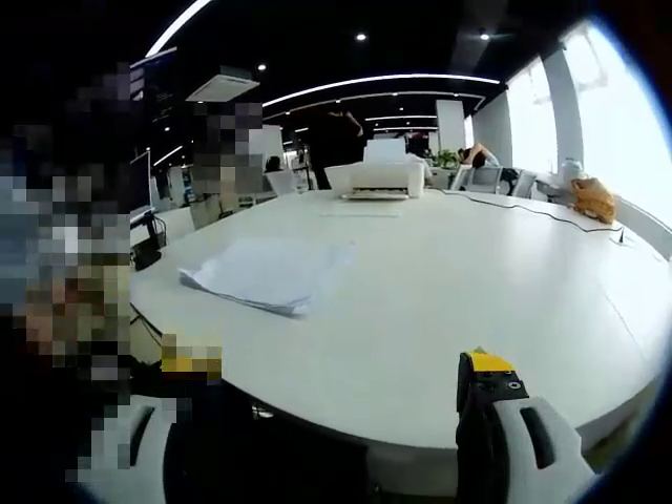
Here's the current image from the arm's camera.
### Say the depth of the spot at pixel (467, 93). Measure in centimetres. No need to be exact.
350 cm

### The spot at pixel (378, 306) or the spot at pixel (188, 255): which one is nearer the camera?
The spot at pixel (378, 306)

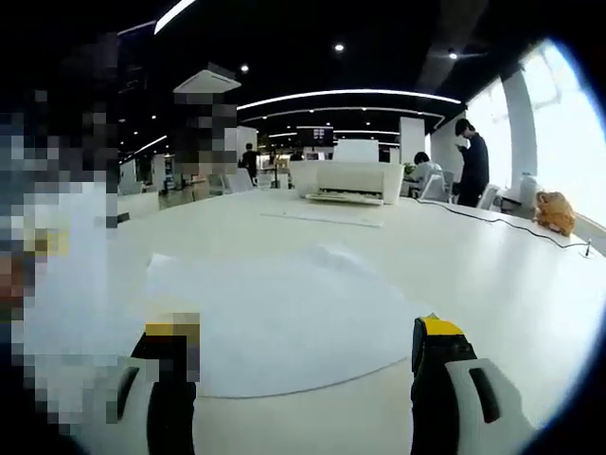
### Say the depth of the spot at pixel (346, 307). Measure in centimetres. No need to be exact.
17 cm

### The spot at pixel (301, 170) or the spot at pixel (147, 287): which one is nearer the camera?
The spot at pixel (147, 287)

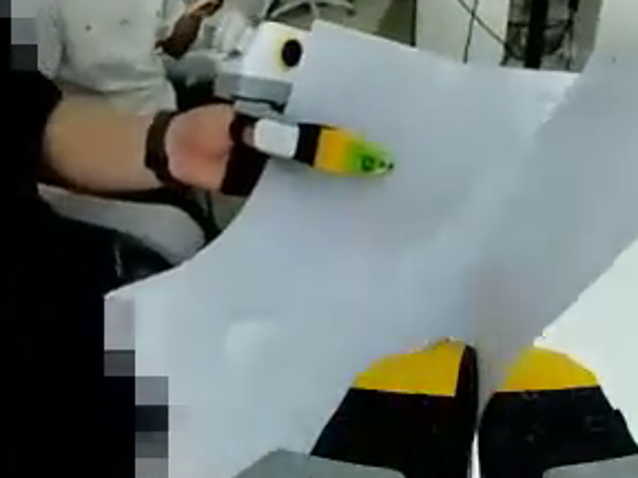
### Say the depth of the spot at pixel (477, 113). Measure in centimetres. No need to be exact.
26 cm

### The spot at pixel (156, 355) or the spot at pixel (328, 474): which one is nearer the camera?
The spot at pixel (328, 474)

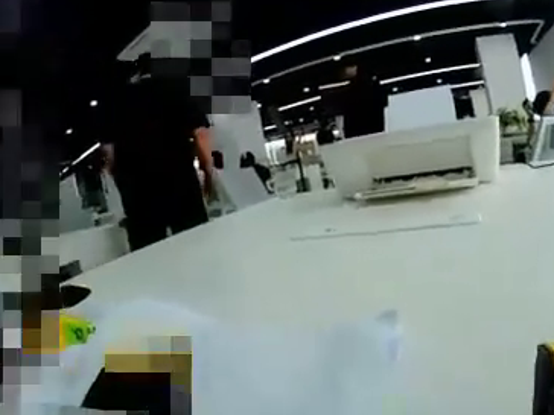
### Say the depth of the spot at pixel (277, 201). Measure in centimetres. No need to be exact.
110 cm

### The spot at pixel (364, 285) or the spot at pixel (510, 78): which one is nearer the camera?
The spot at pixel (364, 285)

